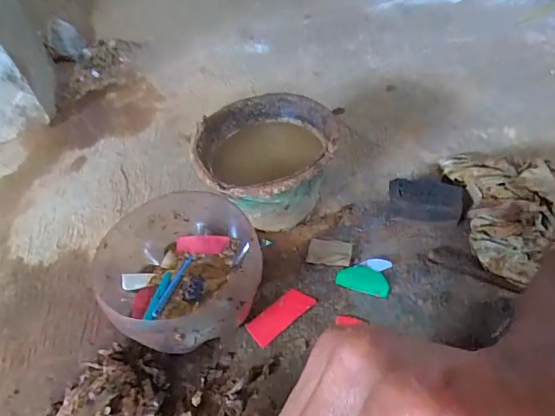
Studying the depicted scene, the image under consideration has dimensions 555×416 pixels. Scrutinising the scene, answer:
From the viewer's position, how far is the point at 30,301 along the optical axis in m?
0.73

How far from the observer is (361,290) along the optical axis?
674 millimetres

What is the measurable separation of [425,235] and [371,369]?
641mm

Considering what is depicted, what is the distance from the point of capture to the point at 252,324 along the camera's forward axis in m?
0.65

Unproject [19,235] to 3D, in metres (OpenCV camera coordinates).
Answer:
(-0.530, 0.057, 0.848)

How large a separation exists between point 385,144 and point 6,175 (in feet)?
2.98

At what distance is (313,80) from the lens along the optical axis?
1225 mm

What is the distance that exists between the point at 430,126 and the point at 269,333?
628mm

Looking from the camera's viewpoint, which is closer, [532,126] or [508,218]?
[508,218]

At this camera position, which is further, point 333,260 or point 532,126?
point 532,126

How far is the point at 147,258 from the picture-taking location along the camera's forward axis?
2.393ft

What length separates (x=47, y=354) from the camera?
0.66 metres

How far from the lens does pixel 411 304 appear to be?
645mm

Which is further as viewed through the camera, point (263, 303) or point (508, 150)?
point (508, 150)

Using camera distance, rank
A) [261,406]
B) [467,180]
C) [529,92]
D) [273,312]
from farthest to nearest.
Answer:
1. [529,92]
2. [467,180]
3. [273,312]
4. [261,406]

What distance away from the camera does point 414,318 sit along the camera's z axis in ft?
2.07

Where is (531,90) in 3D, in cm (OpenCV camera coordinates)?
(58.1, -27.0, 94.4)

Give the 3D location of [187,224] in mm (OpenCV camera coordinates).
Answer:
(-164, 30, 755)

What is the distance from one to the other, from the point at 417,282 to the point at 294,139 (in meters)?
0.34

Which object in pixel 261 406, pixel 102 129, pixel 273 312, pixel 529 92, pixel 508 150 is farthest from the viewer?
pixel 102 129

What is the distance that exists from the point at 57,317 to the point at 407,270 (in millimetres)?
601

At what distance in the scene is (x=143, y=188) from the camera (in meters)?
0.92

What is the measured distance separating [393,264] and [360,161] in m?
0.27
